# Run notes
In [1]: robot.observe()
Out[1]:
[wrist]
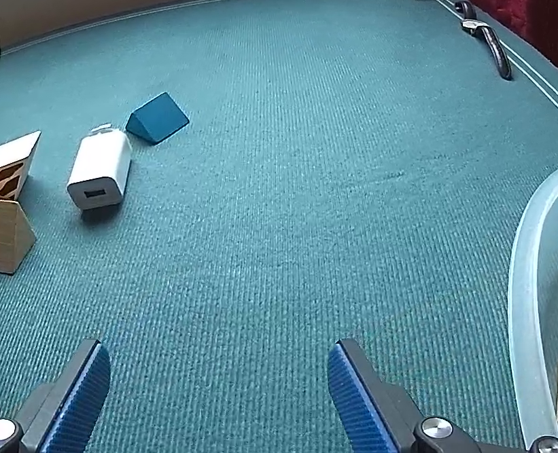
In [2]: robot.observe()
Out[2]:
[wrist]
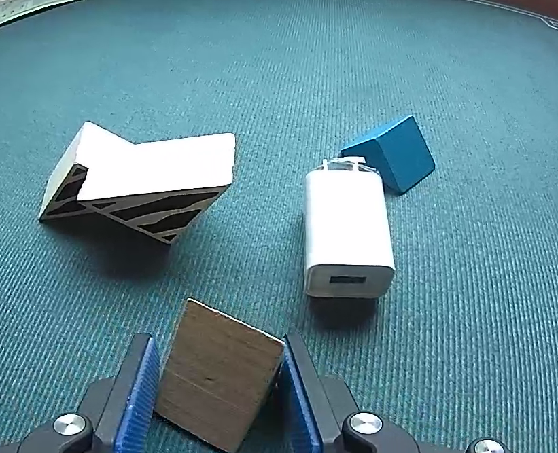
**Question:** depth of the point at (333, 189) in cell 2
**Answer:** 5.8 inches.

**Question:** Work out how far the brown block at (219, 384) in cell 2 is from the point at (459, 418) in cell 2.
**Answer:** 3.0 inches.

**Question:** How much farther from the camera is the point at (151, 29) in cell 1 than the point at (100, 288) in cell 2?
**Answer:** 10.9 inches.

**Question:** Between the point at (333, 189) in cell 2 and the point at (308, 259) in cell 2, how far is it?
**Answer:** 1.2 inches.

